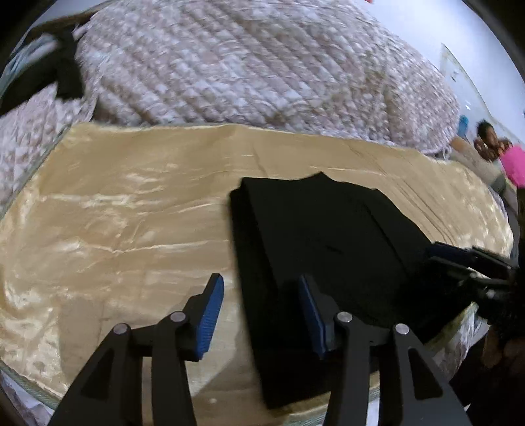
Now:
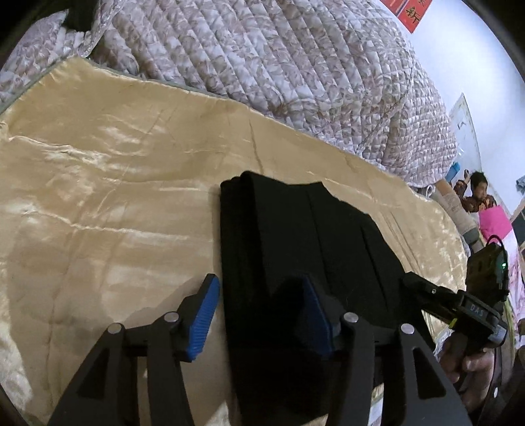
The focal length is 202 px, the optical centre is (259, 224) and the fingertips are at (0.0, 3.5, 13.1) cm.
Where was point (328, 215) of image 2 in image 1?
[331, 200]
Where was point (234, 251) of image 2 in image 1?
[244, 244]
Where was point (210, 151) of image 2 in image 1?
[216, 172]
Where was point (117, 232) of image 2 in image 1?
[150, 249]
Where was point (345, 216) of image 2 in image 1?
[347, 195]
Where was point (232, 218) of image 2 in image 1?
[240, 219]
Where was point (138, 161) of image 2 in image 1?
[158, 194]
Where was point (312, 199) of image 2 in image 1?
[310, 188]
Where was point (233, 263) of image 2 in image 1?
[246, 256]
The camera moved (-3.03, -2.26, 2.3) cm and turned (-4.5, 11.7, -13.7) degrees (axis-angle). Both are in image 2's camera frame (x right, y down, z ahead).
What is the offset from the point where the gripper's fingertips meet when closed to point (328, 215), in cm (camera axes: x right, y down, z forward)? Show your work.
In image 1: (331, 200)
Lens distortion: small
Corrected for the turn = (331, 200) rotated by (4.5, -11.7, 13.7) degrees = (293, 198)
Parallax in x = 293 - 328 = -35 px
Pixels from centre = 293 - 259 = 34 px
Depth = (focal length · move right - pixels from centre · move ahead) / parallax = (202 · (-3.03) - 34 · 2.3) / (-35) = (-612.06 - 78.2) / (-35) = -690.26 / (-35) = 19.7 cm
Right of the camera ≈ 7.0 cm
Down from the camera ≈ -0.9 cm
From the fingertips = (right, down, depth) - fingertips = (7.0, -0.9, 19.7) - (0.0, 3.5, 13.1) = (7.0, -4.4, 6.6) cm
Is that point where the fingertips would close? no
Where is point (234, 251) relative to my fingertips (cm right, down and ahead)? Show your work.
In image 1: (244, 244)
Lens distortion: small
Corrected for the turn = (244, 244) rotated by (4.5, -11.7, 13.7) degrees = (199, 219)
Parallax in x = 199 - 234 = -35 px
Pixels from centre = 199 - 259 = -60 px
Depth = (focal length · move right - pixels from centre · move ahead) / parallax = (202 · (-3.03) - (-60) · 2.3) / (-35) = (-612.06 - (-138)) / (-35) = -474.06 / (-35) = 13.5 cm
Right of the camera = (x - centre x) · depth / focal length = (234 - 259) · 13.5 / 202 = -1.7 cm
Down from the camera = (y - centre y) · depth / focal length = (251 - 224) · 13.5 / 202 = 1.8 cm
From the fingertips = (right, down, depth) - fingertips = (-1.7, 1.8, 13.5) - (0.0, 3.5, 13.1) = (-1.7, -1.7, 0.4) cm
Is that point where the fingertips would close? maybe
